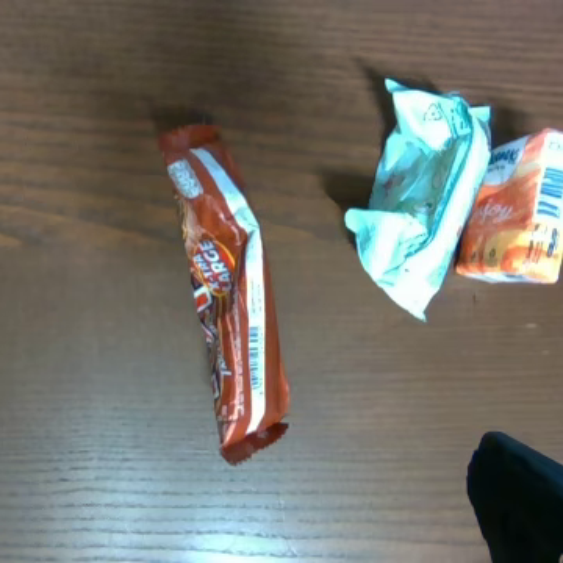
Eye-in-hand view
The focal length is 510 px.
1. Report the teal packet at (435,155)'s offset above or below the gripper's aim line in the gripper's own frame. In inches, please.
0.7 in up
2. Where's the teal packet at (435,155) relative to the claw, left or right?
Right
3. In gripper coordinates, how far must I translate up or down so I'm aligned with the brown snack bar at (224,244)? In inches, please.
0.9 in down
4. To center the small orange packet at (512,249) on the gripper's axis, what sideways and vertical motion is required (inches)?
5.5 in to the right / 0.9 in down
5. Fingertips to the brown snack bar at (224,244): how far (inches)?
6.6 in
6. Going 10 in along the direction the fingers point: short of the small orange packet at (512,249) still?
No
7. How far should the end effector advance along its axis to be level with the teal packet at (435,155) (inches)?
7.4 in
